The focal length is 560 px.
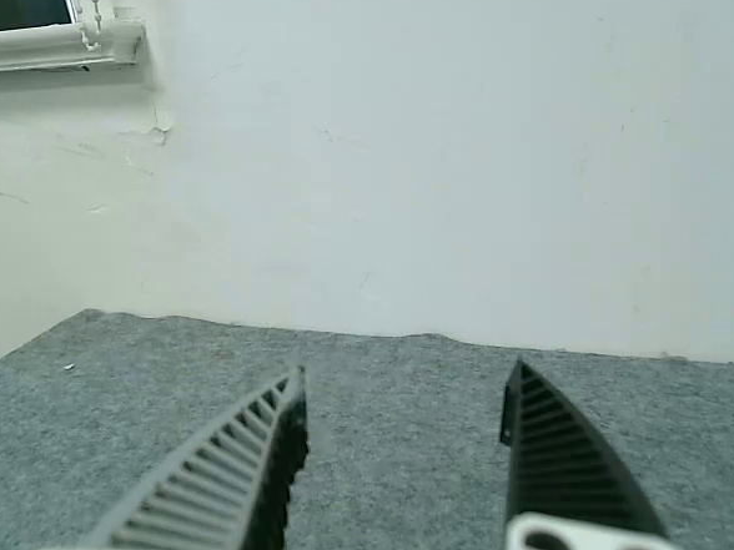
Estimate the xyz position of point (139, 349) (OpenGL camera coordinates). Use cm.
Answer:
(-19.6, -6.4, -48.5)

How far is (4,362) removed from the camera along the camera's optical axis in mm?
479

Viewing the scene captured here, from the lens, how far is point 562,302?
44.3 cm

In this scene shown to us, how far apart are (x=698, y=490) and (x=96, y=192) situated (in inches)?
19.86

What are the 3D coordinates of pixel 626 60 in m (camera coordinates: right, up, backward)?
(0.168, 0.139, -0.367)

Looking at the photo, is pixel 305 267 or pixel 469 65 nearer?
pixel 469 65

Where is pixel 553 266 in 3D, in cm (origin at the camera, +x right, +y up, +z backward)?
(14.3, 0.7, -43.3)

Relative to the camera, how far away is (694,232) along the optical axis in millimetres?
399

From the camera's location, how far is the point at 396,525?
295 millimetres

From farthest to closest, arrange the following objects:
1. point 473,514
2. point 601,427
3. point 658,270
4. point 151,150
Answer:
point 151,150
point 658,270
point 601,427
point 473,514

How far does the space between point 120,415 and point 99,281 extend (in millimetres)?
195

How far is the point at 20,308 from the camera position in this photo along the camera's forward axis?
585mm

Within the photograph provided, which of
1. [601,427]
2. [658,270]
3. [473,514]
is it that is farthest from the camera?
[658,270]

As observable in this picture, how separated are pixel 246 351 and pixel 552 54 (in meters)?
0.324

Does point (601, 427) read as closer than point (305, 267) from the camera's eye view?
Yes

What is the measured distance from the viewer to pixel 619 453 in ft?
1.120

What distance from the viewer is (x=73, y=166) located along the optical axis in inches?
19.68

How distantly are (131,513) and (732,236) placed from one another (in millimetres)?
431

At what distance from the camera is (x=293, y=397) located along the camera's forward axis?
0.364 feet

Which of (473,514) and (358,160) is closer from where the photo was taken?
(473,514)

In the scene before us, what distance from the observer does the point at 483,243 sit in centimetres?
43.9

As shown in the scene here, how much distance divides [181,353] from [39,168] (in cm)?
21.5

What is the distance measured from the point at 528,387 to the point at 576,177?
0.323 metres
